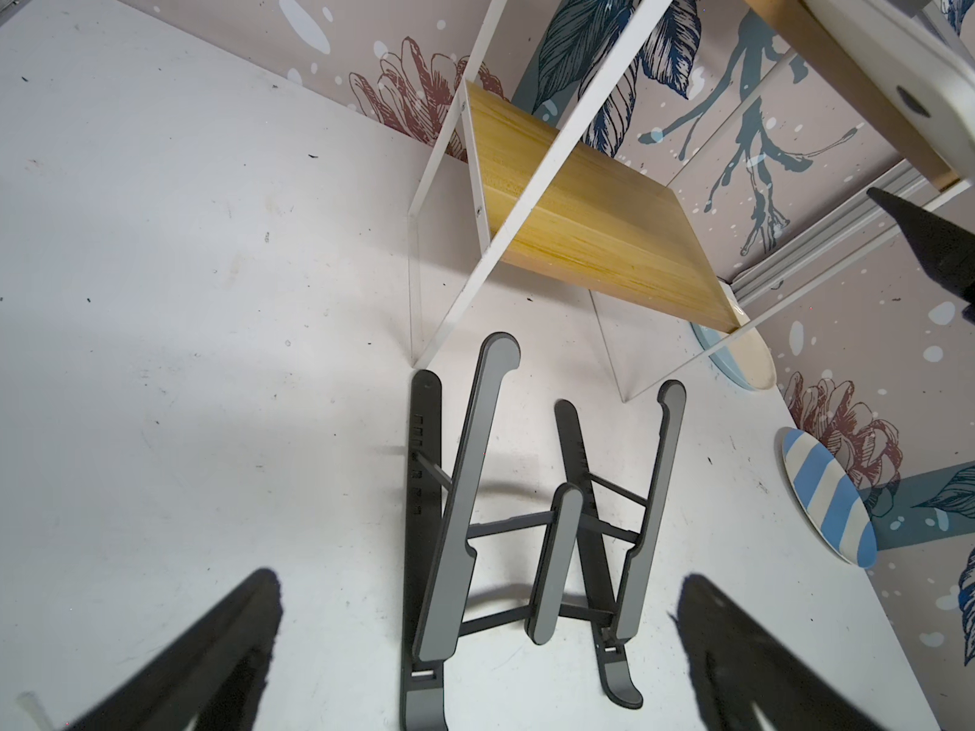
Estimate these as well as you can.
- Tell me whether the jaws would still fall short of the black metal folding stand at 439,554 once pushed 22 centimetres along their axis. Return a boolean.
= False
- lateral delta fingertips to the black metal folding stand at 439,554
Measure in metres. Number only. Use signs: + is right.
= -0.03
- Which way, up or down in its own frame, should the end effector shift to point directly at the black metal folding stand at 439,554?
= down
